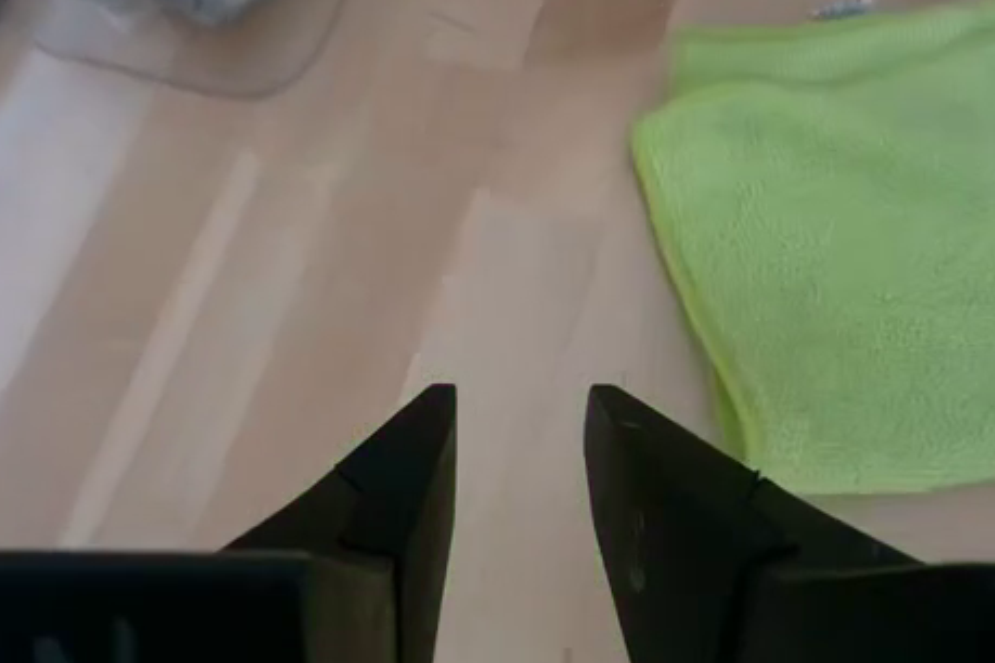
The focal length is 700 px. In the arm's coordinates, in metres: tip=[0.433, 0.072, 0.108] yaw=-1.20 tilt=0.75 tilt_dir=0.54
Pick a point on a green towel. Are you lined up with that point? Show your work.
Green towel: pixel (892, 159)
Going straight down, the gripper lands at: (556, 501)
Error right in the image ≈ 0.116 m
Error up in the image ≈ 0.104 m
Image right, in the arm's axes = (cos(yaw), sin(yaw)) = (cos(-1.20), sin(-1.20)) = (0.362, -0.932)
Image up, in the arm's axes = (-sin(yaw), cos(yaw)) = (0.932, 0.362)
Move = error right · image right + error up · image up = 0.116 · (0.362, -0.932) + 0.104 · (0.932, 0.362) = (0.139, -0.070) m
Goal = tip + move = (0.433, 0.072) + (0.139, -0.070) = (0.572, 0.002) m
Length of the move = √(0.139² + (-0.070)²) = 0.156 m
Lined up (within 0.02 m)? 0.156 ≥ 0.02, so no
